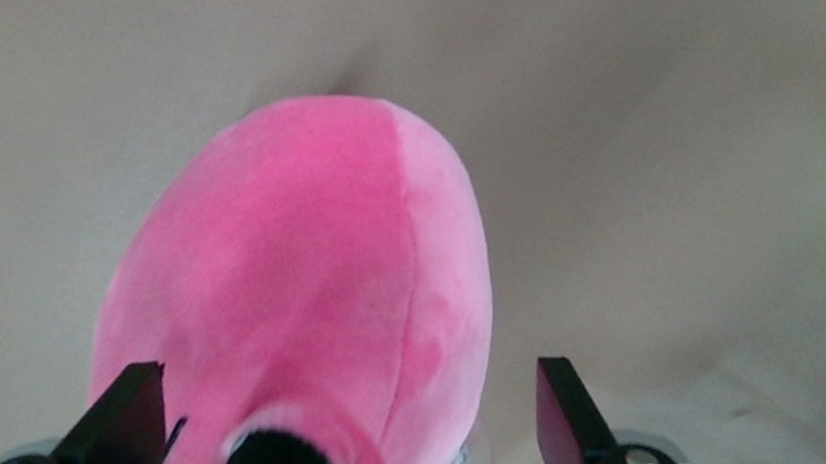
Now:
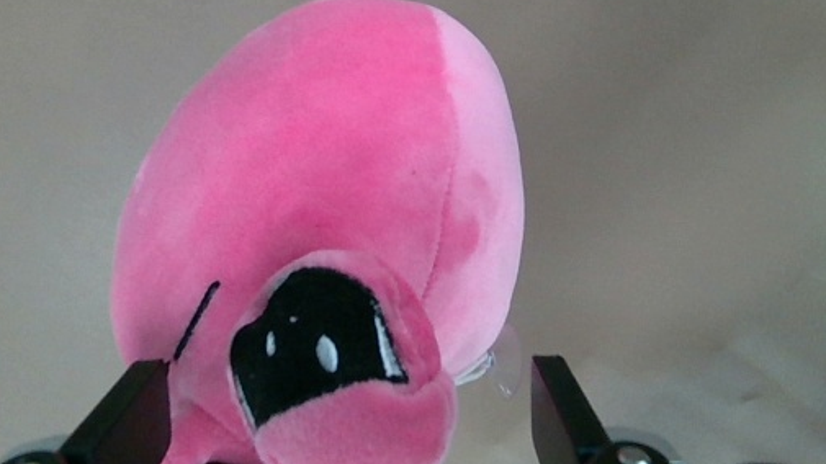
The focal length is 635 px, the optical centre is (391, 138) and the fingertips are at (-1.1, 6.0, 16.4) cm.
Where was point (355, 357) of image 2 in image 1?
out of view
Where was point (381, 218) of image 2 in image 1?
[341, 355]
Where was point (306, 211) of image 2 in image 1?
[267, 350]
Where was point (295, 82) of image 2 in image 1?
[256, 210]
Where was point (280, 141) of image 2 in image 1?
[241, 276]
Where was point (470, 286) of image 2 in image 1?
[433, 405]
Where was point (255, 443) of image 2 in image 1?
out of view
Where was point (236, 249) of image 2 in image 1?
[202, 385]
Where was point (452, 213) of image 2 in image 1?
[412, 339]
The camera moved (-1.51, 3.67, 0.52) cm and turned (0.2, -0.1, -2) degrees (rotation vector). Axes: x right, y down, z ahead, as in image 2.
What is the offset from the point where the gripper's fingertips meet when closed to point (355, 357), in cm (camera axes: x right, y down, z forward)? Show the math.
Match in image 1: out of view, so can't triangulate
Depth by eye ≈ 14.1 cm
Right of the camera = (x − centre x) × depth / focal length = (355 − 391) × 14.1 / 635 = -0.8 cm
Down from the camera = (y − centre y) × depth / focal length = (357 − 138) × 14.1 / 635 = 4.9 cm
From the fingertips = (right, down, depth) − fingertips = (-0.8, 4.9, 14.1) − (-1.1, 6.0, 16.4) = (0.3, -1.1, -2.3) cm
If I closed now, would that point be between the fingertips? maybe
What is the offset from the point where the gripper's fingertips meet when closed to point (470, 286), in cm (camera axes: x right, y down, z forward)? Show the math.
Match in image 1: (433, 405)
Lens distortion: small
Without the rotation = (433, 405) rotated by (-0.2, 0.1, 2) degrees = (425, 409)
Disparity in y = 409 − 286 = 123 px
Pixels from centre = 409 − 138 = 271 px
Depth = (focal length × move down − pixels from centre × move ahead) / disparity = (635 × 3.67 − 271 × 0.52) / 123 = (2330.45 − 140.92) / 123 = 2189.53 / 123 = 17.8 cm
Right of the camera = (x − centre x) × depth / focal length = (470 − 391) × 17.8 / 635 = 2.2 cm
Down from the camera = (y − centre y) × depth / focal length = (286 − 138) × 17.8 / 635 = 4.1 cm
From the fingertips = (right, down, depth) − fingertips = (2.2, 4.1, 17.8) − (-1.1, 6.0, 16.4) = (3.3, -1.9, 1.4) cm
If I closed now, would that point be between the fingertips? no
